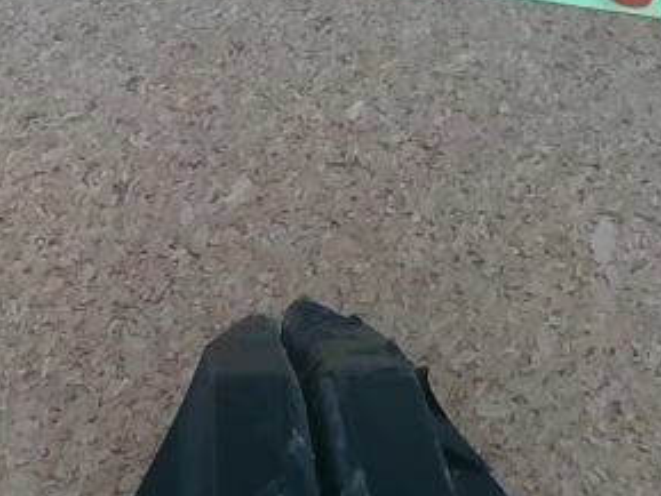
Distance of the point at (133, 245) from the lens?

Around 11.9 cm

From the camera's point of view, is the point at (165, 188) or the point at (655, 472) farther away?

The point at (165, 188)

Where along the depth axis is the point at (170, 348), counting from the camera?

Around 10.8 cm

Depth of the point at (223, 270) from the viewer?

Around 11.7 cm

Is the point at (94, 291) at less than 20 cm from the camera?

Yes

